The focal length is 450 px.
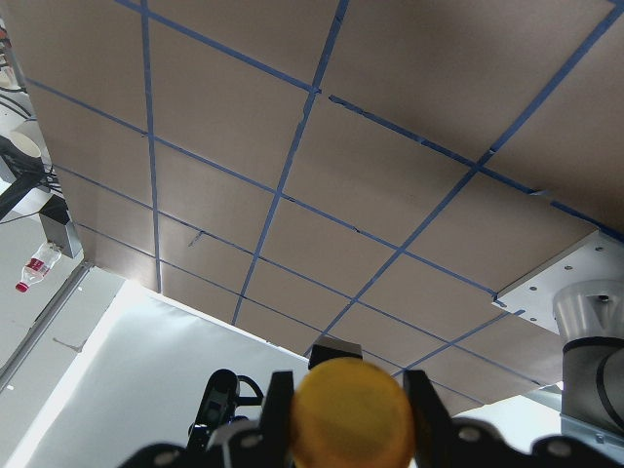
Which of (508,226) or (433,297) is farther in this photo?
(433,297)

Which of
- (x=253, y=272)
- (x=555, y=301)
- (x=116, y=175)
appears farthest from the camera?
(x=253, y=272)

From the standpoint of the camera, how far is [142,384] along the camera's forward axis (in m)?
2.236

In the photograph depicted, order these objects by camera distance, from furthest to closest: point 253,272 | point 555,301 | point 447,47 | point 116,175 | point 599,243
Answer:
point 253,272 > point 116,175 > point 555,301 > point 599,243 > point 447,47

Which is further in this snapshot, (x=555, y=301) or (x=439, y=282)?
(x=439, y=282)

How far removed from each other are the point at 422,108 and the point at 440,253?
0.298 m

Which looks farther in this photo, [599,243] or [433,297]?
[433,297]

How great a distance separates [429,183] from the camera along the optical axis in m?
0.655

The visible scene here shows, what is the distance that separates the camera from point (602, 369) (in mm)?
593

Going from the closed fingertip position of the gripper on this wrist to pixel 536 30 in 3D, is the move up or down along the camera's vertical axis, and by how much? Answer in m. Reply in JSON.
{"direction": "up", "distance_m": 0.258}

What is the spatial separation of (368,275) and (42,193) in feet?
2.963

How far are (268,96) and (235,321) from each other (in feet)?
2.853

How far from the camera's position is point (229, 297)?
1.222 m

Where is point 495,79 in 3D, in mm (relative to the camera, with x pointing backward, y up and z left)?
(-499, 170, -200)

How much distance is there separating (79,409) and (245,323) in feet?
4.410

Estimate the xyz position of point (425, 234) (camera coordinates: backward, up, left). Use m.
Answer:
(-0.747, -0.001, -0.184)

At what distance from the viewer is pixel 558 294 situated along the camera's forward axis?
0.729 meters

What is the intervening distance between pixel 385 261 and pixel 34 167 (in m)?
0.884

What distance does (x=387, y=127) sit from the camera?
0.600 metres

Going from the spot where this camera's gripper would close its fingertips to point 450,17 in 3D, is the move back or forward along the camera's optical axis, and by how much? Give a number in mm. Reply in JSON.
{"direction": "forward", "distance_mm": 302}

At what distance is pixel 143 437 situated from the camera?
7.082 ft

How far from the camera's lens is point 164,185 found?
0.890 meters

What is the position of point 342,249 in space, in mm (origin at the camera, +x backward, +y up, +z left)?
(-862, -29, -55)

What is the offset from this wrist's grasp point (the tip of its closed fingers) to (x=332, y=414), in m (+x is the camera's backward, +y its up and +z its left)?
(0.024, 0.003, 0.006)

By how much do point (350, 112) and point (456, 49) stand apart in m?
0.160

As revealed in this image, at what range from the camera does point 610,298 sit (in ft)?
2.195

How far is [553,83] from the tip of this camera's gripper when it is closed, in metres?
0.457
